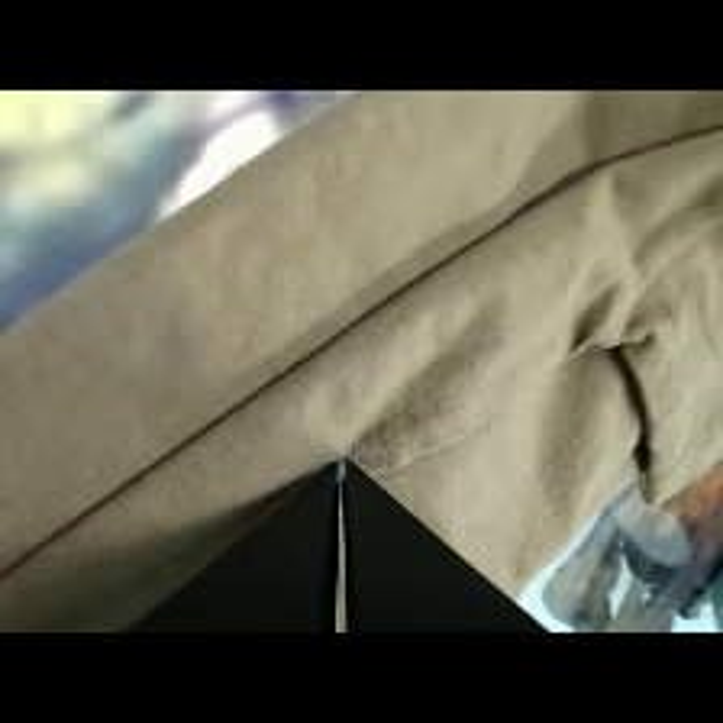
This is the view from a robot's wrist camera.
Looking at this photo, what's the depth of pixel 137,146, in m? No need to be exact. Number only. 0.12
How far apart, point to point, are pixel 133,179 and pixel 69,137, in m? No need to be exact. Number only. 0.01
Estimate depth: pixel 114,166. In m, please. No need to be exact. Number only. 0.12
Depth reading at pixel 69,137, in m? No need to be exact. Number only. 0.11
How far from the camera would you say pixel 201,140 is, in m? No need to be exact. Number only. 0.12
